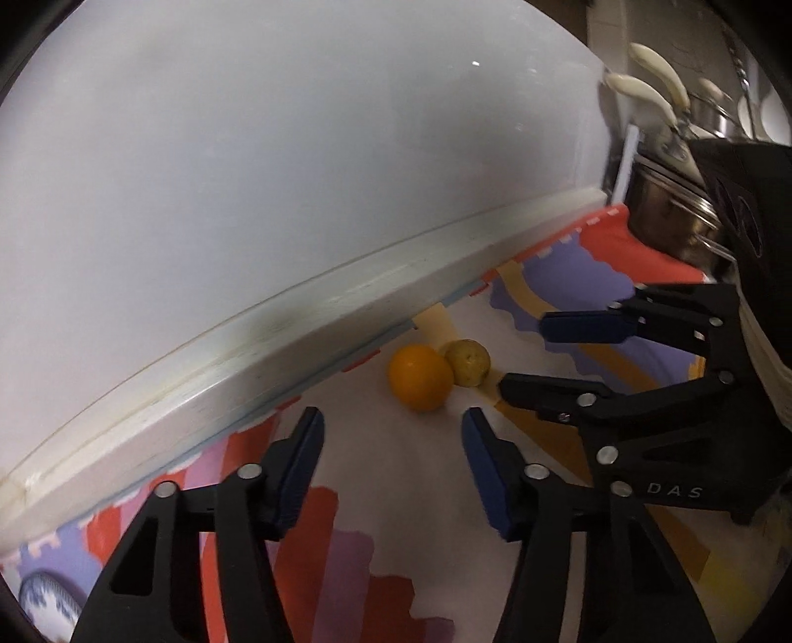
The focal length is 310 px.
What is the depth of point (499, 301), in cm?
21.9
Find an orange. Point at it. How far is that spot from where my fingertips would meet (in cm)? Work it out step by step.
Where the fingertips would meet: at (391, 415), depth ≈ 13.1 cm
Orange: at (419, 374), depth ≈ 15.3 cm
Forward = object depth − fingertip depth = 15.3 − 13.1 = 2.2 cm
Right of the fingertips ≈ 1.4 cm
Down from the fingertips ≈ -1.6 cm
Straight-line distance = √(forward² + right² + down²) = √(2.2² + 1.4² + (-1.6)²) = 3.1 cm
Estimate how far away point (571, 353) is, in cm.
18.8
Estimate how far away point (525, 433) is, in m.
0.151
